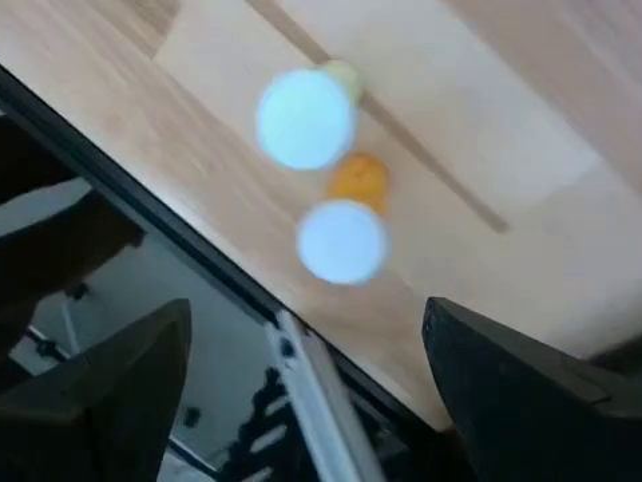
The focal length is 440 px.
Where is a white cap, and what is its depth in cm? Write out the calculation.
Position in the image: (341, 238)
Edge pixels: (297, 241), (387, 241)
Size in the image = 387 - 297 = 90 px
True size ~ 2.5 cm
Distance from the camera = focal length * true size / size in the image = 440 * 2.5 / 90 = 12.2 cm
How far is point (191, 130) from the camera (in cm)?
19.4
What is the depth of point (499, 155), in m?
0.161
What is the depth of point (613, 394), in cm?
6.1
